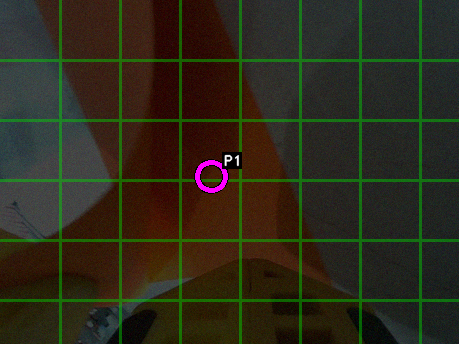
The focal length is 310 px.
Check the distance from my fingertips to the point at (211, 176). Close to 35 millimeters.
